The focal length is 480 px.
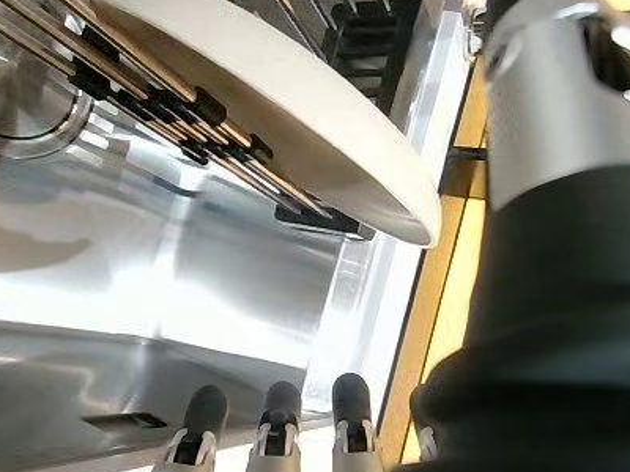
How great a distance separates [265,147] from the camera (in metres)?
0.274

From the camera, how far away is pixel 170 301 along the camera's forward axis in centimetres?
47.8

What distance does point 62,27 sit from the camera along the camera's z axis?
0.194 metres

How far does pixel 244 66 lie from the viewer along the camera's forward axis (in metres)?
0.142

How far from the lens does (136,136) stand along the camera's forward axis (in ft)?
1.441

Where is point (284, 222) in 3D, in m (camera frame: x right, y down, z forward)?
(-0.027, -0.011, 0.414)

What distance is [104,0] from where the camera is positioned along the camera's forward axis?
162 mm

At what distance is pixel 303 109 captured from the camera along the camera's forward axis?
144 millimetres

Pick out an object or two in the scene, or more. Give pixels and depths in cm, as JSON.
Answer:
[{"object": "plate", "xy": [273, 88], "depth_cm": 14.2}]

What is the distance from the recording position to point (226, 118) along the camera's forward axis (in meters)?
0.244
